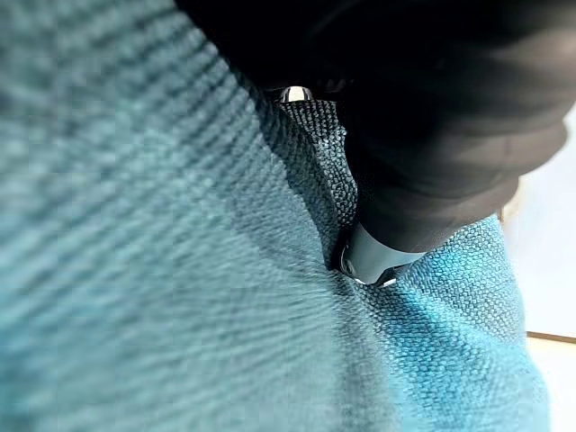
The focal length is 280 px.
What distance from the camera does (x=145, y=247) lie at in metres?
0.045

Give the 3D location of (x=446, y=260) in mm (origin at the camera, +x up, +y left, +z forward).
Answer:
(-10, -55, 101)

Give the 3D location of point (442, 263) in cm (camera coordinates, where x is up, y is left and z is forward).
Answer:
(-1.1, -5.3, 10.1)

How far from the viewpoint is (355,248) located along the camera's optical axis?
3.15 inches

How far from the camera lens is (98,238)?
4.0cm

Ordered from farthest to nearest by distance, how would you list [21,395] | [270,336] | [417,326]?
[417,326] > [270,336] > [21,395]

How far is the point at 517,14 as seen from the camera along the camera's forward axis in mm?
33

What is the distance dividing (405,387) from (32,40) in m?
0.110

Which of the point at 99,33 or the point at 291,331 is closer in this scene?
the point at 99,33

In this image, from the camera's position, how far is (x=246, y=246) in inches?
2.51

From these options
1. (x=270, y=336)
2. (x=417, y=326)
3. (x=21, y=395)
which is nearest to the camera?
(x=21, y=395)

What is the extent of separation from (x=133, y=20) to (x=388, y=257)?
0.230ft

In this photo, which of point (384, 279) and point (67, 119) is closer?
point (67, 119)

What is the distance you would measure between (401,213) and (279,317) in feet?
0.125

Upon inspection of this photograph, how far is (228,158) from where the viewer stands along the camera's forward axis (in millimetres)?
58

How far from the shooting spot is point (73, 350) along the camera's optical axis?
0.120 ft

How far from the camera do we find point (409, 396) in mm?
85

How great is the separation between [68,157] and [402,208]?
0.061m

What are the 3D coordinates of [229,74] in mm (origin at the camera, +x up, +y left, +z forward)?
(31, 13, 55)

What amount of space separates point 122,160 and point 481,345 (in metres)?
0.113

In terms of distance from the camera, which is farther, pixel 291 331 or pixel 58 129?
pixel 291 331

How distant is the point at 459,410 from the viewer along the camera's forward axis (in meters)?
0.086

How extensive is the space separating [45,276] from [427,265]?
0.103m
